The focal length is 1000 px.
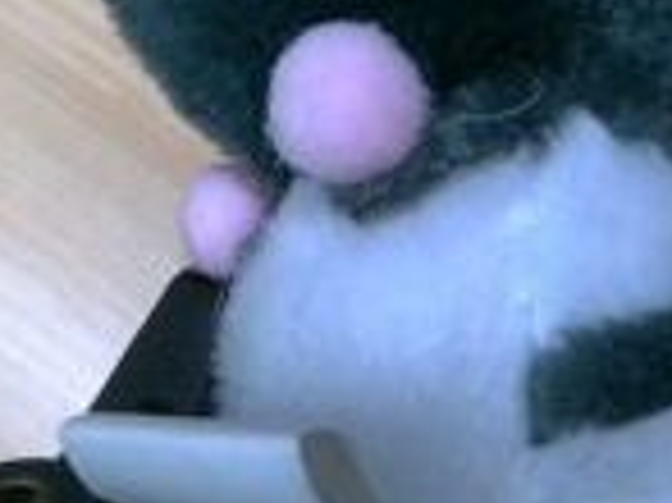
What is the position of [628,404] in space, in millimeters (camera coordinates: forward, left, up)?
(60, -18, -10)

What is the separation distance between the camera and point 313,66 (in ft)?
0.202

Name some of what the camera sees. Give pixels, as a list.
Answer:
- white fabric tag [230, 486]

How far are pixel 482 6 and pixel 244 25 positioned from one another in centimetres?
1.6

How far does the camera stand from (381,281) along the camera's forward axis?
6.4cm

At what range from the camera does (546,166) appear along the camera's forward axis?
2.39 inches

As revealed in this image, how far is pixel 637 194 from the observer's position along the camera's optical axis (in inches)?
2.40

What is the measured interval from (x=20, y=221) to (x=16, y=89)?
0.035 m

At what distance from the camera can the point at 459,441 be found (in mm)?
60

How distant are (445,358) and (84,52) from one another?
0.715 feet

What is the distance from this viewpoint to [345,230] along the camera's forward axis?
6.7 centimetres

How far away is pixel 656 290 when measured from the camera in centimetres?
6.1

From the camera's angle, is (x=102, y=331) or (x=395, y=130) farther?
(x=102, y=331)

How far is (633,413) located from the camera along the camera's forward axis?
60 mm

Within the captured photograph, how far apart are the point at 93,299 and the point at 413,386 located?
0.200 meters

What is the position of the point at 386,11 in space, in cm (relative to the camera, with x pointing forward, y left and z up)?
(6.3, -0.3, 1.5)
